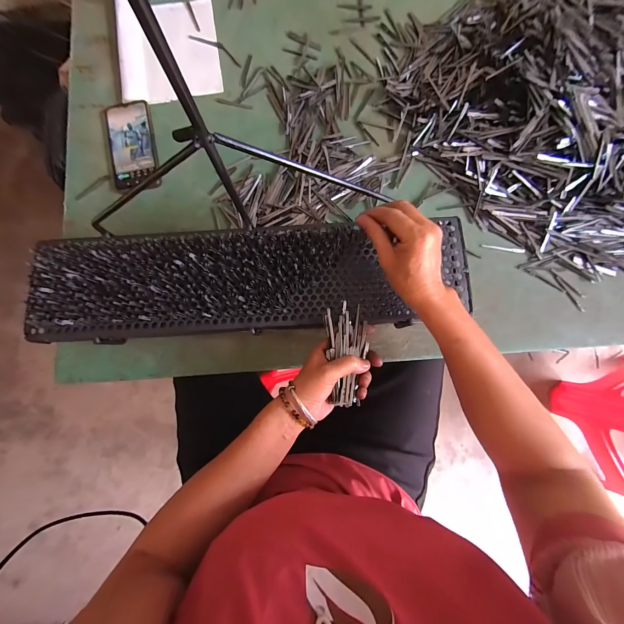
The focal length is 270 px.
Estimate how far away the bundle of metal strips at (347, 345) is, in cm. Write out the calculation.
Edges: (345, 300), (347, 407)
Real span across the line of sight ≈ 13.3 cm
Span in the image = √((347 − 345)² + (407 − 300)²) = 107 px
Distance = focal length × real span ÷ span in the image = 270 × 13.3 ÷ 107 = 33.6 cm
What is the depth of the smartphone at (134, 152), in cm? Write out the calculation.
Edges: (117, 104), (132, 188)
Real span across the line of sight ≈ 14.5 cm
Span in the image = √((132 − 117)² + (188 − 104)²) = 85 px
Distance = focal length × real span ÷ span in the image = 270 × 14.5 ÷ 85 = 46.1 cm
